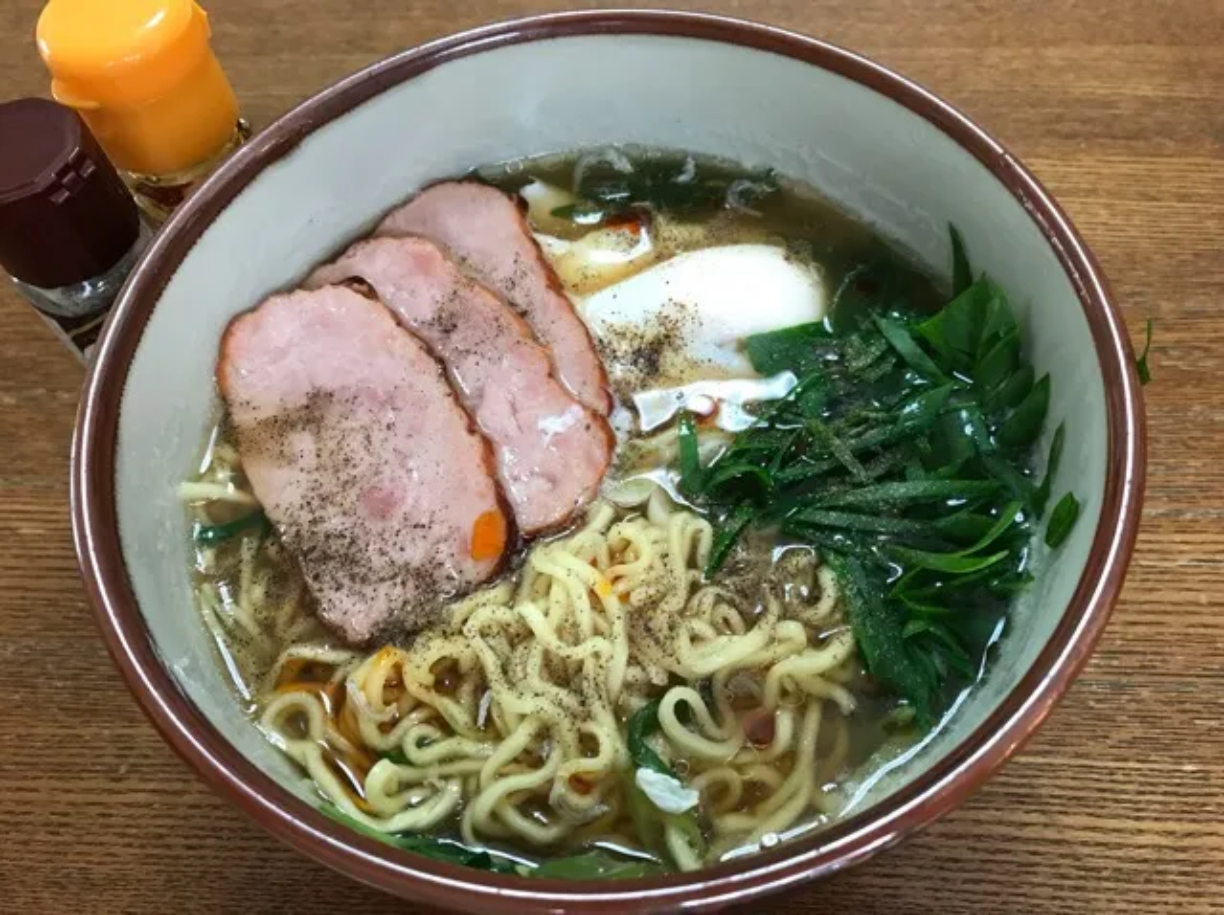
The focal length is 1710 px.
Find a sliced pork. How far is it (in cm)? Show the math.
Pixel: (362, 460)
Edges: (274, 295), (439, 609)
Size in the image = √((439 - 274)² + (609 - 295)²) = 355 px
Physical size ≈ 6.7 cm
Distance from the camera = focal length · physical size / size in the image = 1710 · 6.7 / 355 = 32.3 cm
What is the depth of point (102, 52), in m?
0.31
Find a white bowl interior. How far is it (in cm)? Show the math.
Pixel: (554, 121)
Edges: (140, 343), (1029, 221)
Size in the image = √((1029 - 140)² + (343 - 221)²) = 897 px
Physical size ≈ 17.4 cm
Distance from the camera = focal length · physical size / size in the image = 1710 · 17.4 / 897 = 33.2 cm
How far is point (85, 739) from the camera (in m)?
0.32
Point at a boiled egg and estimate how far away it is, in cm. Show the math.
Pixel: (700, 312)
Edges: (598, 341), (824, 278)
Size in the image = √((824 - 598)² + (341 - 278)²) = 235 px
Physical size ≈ 4.7 cm
Distance from the camera = focal length · physical size / size in the image = 1710 · 4.7 / 235 = 34.2 cm
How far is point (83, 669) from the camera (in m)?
0.33
